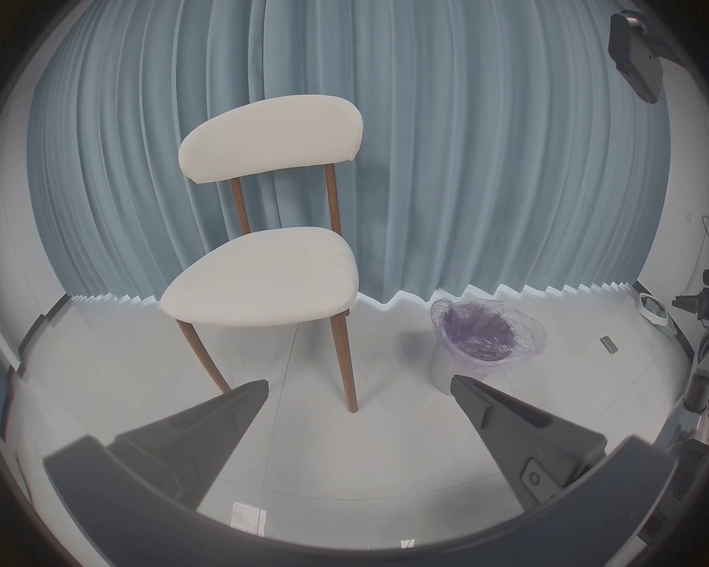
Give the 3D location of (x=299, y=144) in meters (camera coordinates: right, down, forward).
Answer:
(-0.135, -0.336, 0.408)

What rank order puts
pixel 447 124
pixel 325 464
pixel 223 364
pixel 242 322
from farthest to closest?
pixel 223 364 → pixel 447 124 → pixel 325 464 → pixel 242 322

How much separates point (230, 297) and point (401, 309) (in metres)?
0.74

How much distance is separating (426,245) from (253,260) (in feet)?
2.10

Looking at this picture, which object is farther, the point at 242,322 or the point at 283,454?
the point at 283,454

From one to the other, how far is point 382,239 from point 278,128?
50.4cm

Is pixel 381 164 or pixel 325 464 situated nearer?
pixel 325 464

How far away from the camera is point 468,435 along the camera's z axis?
436 millimetres

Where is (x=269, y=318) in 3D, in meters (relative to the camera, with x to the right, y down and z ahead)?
(-0.126, 0.052, 0.278)

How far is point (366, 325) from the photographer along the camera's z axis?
0.83 metres

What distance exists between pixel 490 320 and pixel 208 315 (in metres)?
0.69

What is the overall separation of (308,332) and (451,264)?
70.8cm

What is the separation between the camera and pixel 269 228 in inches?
26.57

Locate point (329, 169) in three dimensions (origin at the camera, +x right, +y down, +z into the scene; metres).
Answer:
(-0.073, -0.327, 0.516)

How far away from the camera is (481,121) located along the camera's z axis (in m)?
0.49

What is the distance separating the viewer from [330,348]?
2.425ft

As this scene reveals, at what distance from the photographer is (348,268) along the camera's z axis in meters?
0.36

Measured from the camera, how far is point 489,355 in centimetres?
40.0

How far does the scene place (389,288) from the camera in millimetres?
880

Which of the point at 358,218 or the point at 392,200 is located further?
the point at 358,218

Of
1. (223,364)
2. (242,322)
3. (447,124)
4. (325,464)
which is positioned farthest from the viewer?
(223,364)

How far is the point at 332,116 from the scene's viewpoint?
0.37 metres

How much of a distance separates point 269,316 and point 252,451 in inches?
19.24
